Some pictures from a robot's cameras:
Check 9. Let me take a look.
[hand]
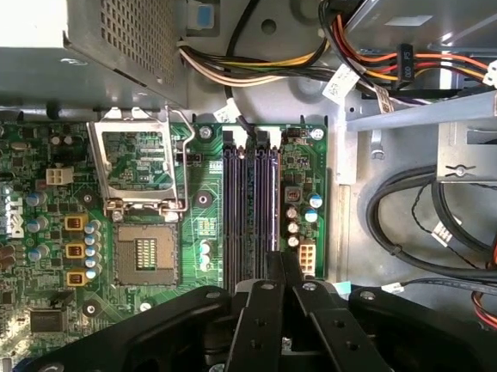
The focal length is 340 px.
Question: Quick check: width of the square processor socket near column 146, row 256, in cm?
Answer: ~4.0 cm.

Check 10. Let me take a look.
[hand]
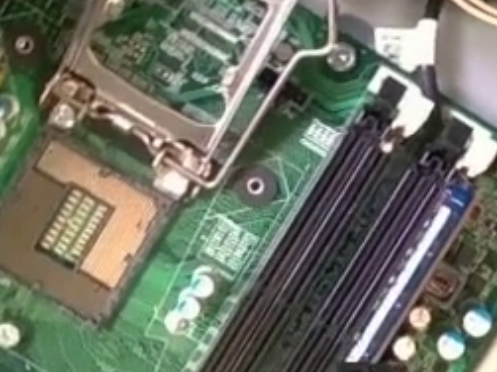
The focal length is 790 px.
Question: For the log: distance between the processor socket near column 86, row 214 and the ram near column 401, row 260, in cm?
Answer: ~9.0 cm.

